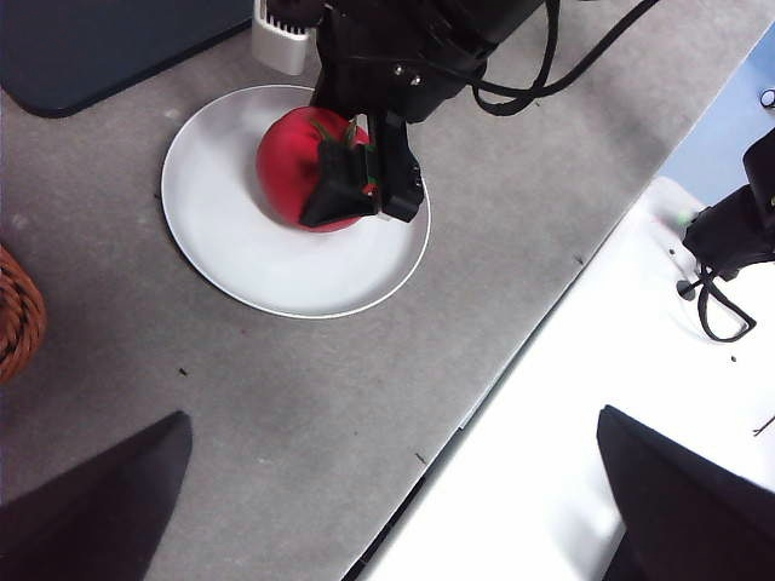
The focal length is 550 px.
1. If I'm the end effector, what's the offset to the tomato located at (x=286, y=156) from my fingertips (centimetres)? Round it. Format: JSON Count right and down and forward as positive.
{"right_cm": -7, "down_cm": -3, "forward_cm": 25}
2. How far from the tips of my gripper is the wicker basket located at (x=22, y=311) (centimetres)? Round it. Format: JSON
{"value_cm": 23}
3. Are my finger tips less than 12 centimetres off from the plate located at (x=286, y=271)? Format: JSON
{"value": false}
